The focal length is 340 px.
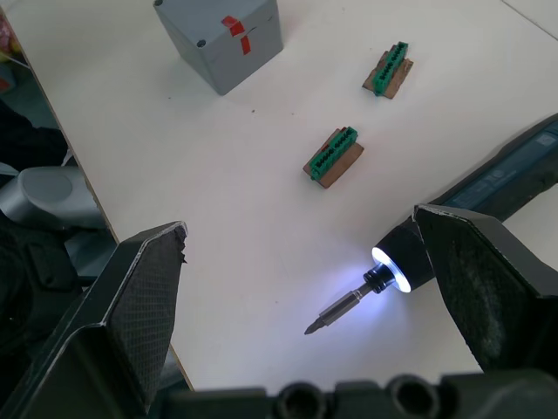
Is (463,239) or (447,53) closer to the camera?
(463,239)

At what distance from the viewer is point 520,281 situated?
0.062 meters

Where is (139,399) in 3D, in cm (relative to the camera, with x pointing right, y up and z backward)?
(-2.8, -3.8, -6.7)

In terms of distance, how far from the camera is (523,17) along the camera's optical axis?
27.5 centimetres

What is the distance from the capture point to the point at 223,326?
0.237 metres

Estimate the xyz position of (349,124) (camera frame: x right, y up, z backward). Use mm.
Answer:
(55, 66, -269)

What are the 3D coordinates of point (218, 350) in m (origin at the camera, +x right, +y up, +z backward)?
(-0.043, -0.098, -0.233)

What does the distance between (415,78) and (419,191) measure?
0.098 m

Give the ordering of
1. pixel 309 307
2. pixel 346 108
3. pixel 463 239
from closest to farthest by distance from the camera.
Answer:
pixel 463 239, pixel 309 307, pixel 346 108

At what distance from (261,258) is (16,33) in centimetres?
38.4

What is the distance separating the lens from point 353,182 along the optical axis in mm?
253

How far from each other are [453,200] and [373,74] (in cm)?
12.9

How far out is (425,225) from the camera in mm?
100

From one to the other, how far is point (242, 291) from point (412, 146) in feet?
0.541

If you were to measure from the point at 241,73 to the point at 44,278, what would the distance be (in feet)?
0.880

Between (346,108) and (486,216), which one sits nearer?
(486,216)

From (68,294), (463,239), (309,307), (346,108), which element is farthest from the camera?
(68,294)

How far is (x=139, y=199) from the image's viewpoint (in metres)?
0.280

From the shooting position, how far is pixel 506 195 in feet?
0.654

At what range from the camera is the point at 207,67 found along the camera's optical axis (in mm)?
271

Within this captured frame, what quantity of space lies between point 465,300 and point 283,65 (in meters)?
0.267

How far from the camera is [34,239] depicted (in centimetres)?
35.0

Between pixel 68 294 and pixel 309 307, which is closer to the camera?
pixel 309 307
